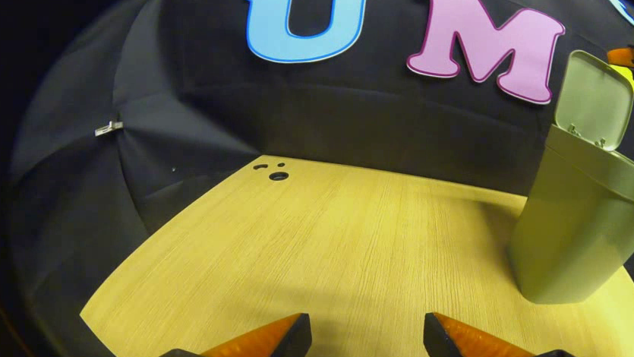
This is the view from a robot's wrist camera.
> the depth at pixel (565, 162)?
Approximately 20.6 cm.
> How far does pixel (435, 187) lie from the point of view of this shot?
Pixel (435, 187) sits about 62.5 cm away.
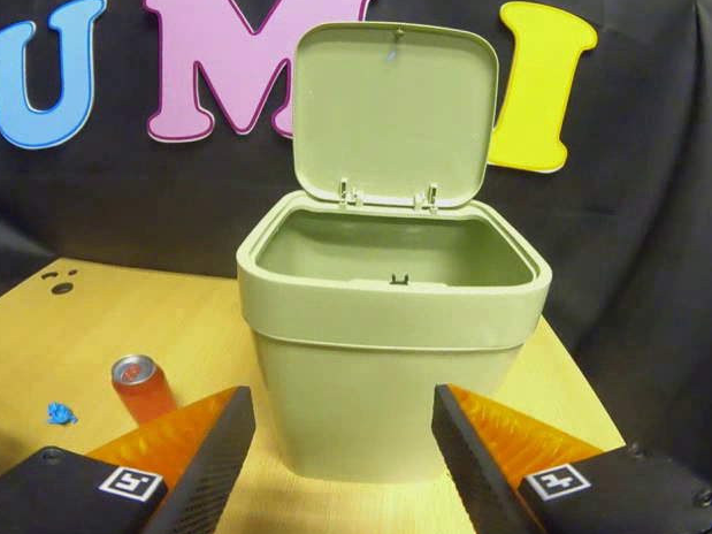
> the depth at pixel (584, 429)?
Approximately 37.6 cm.
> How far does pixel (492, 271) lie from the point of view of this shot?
Pixel (492, 271) sits about 30.5 cm away.
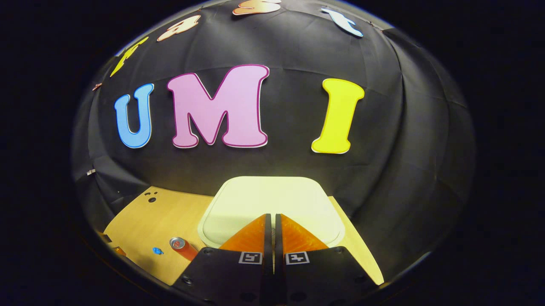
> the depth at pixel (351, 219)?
Approximately 64.4 cm.
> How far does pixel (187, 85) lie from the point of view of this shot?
Pixel (187, 85) sits about 31.6 cm away.
